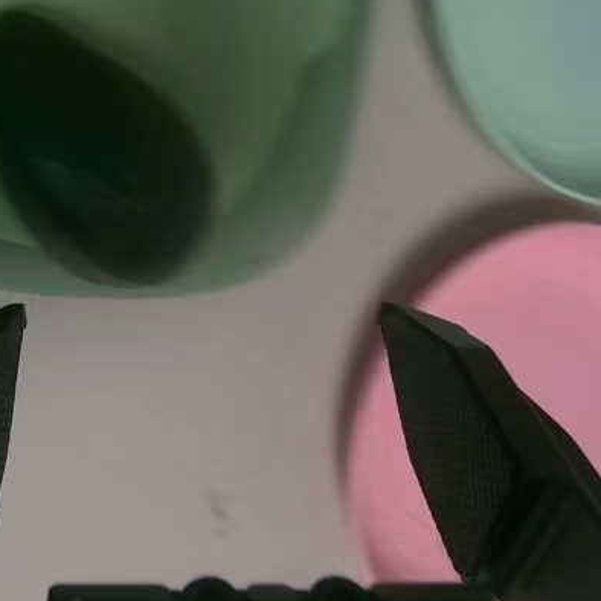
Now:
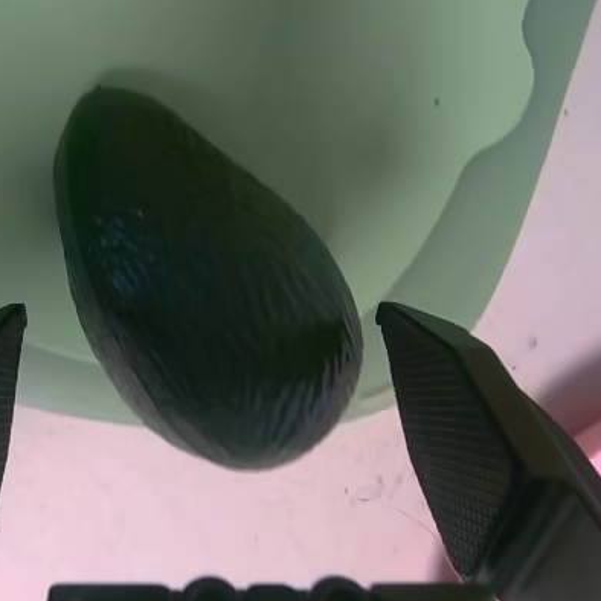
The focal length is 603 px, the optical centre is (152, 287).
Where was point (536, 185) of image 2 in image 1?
[361, 83]
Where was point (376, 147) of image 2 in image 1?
[231, 66]
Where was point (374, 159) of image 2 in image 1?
[232, 75]
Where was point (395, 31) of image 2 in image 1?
out of view
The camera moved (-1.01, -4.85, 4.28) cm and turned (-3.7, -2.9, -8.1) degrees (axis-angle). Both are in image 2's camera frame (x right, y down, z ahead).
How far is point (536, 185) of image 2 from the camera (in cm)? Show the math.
Same point in image 1: (361, 83)
Lens distortion: small
With the camera's turn undone = (361, 83) rotated by (3.7, 2.9, 8.1) degrees = (432, 69)
Shift in y = 69 - 185 = -116 px
Pixels from centre = 69 - 287 = -218 px
Depth = (focal length * move down - pixels from centre * move ahead) / shift = (603 * (-4.85) - (-218) * 4.28) / (-116) = (-2924.55 - (-933.04)) / (-116) = -1991.51 / (-116) = 17.2 cm
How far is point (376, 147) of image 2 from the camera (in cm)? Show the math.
Same point in image 1: (231, 66)
Lens distortion: small
With the camera's turn undone = (231, 66) rotated by (3.7, 2.9, 8.1) degrees = (299, 35)
Shift in y = 35 - 147 = -112 px
Pixels from centre = 35 - 287 = -252 px
Depth = (focal length * move down - pixels from centre * move ahead) / shift = (603 * (-4.85) - (-252) * 4.28) / (-112) = (-2924.55 - (-1078.56)) / (-112) = -1845.99 / (-112) = 16.5 cm
